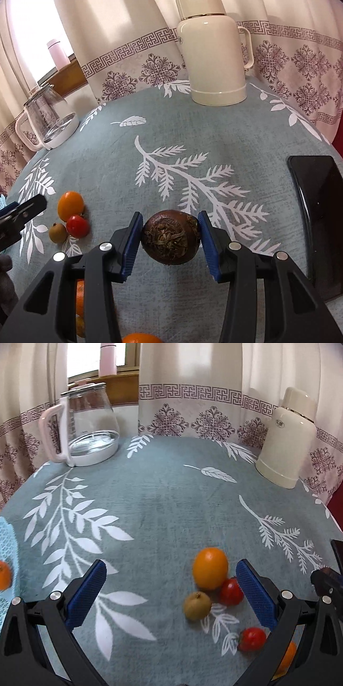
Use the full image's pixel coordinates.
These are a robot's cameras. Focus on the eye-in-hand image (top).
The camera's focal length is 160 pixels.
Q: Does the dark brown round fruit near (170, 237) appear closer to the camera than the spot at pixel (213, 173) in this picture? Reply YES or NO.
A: YES
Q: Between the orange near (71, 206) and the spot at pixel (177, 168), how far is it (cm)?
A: 14.7 centimetres
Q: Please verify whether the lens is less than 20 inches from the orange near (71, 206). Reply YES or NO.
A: YES
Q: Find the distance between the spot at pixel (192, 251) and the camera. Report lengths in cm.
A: 9.7 centimetres
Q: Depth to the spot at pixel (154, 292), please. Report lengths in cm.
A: 11.1 centimetres
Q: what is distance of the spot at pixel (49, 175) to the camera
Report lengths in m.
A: 0.298 metres
